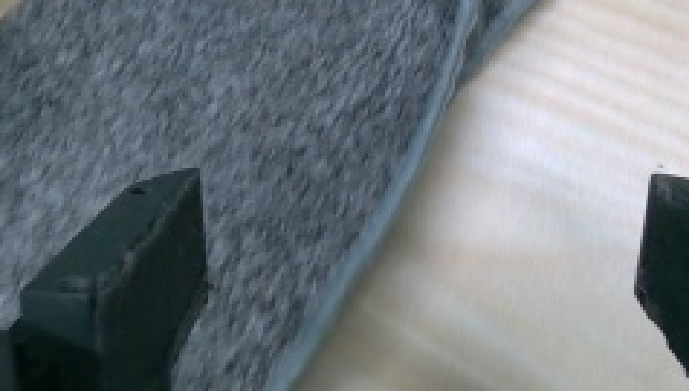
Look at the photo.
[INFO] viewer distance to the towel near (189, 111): 171 mm
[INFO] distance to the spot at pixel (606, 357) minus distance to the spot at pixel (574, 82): -26 mm
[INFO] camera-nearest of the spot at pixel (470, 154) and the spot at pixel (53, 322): The spot at pixel (53, 322)
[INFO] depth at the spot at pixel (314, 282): 150 mm
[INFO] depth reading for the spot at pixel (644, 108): 159 mm
